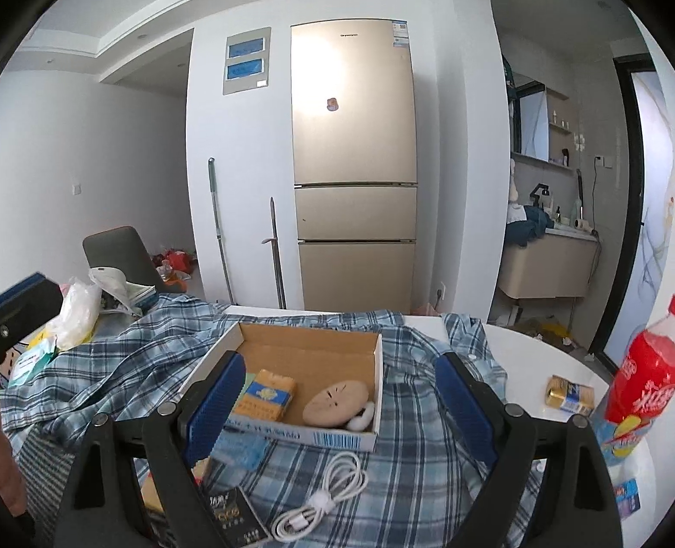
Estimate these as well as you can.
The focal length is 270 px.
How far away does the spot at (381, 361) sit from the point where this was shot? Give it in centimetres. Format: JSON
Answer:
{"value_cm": 33.0}
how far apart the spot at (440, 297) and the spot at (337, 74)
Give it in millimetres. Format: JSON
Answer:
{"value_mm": 1322}
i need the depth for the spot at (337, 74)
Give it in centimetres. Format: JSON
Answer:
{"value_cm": 88.7}
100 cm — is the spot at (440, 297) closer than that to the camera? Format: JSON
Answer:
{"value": false}
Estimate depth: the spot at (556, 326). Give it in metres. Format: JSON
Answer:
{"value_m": 1.576}
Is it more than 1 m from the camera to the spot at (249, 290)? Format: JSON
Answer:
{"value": true}
